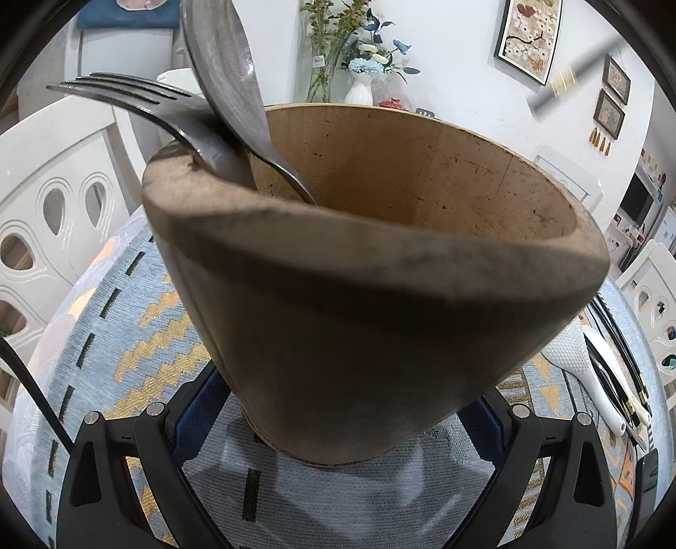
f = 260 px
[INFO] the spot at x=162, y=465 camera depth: 1.6 in
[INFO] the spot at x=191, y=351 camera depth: 5.0 in
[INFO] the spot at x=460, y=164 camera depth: 2.9 in
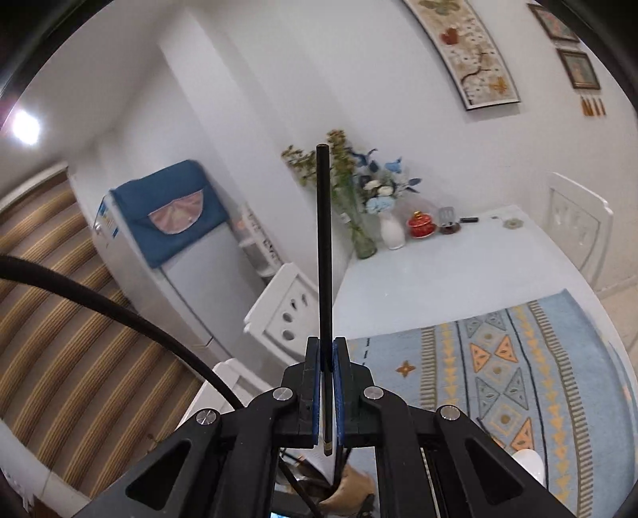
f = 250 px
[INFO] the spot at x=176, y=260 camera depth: 37.1 in
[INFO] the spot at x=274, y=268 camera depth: 41.9 in
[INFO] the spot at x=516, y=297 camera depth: 18.2 in
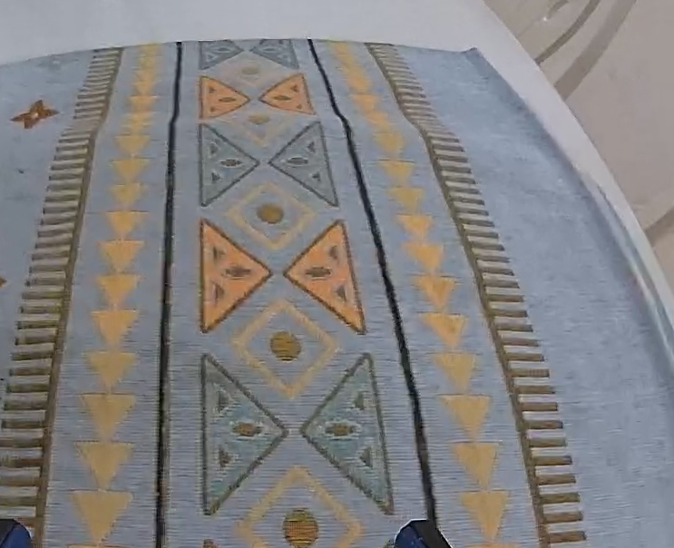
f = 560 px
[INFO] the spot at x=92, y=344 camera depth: 11.4 in
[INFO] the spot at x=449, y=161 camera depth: 16.9 in
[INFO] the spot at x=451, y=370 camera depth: 12.3 in
